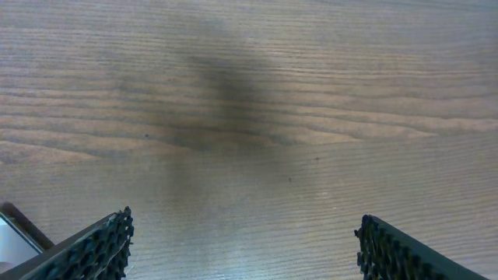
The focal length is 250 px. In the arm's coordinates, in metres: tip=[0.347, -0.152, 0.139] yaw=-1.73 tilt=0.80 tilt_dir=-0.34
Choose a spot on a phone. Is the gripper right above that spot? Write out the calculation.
Phone: at (19, 248)
Spot straight below the gripper: (219, 227)
Offset right in the picture ≈ -0.153 m
Offset up in the picture ≈ -0.018 m
Picture right, in the arm's axes = (cos(yaw), sin(yaw)) = (cos(-1.73), sin(-1.73)) = (-0.159, -0.987)
Picture up, in the arm's axes = (-sin(yaw), cos(yaw)) = (0.987, -0.159)
Move = offset right × picture right + offset up × picture up = -0.153 × (-0.159, -0.987) + (-0.018) × (0.987, -0.159) = (0.007, 0.154) m
New position = tip + move = (0.347, -0.152) + (0.007, 0.154) = (0.354, 0.002) m
Length of the move = √(0.007² + 0.154²) = 0.154 m
Lined up (within 0.02 m)? 0.154 ≥ 0.02, so no
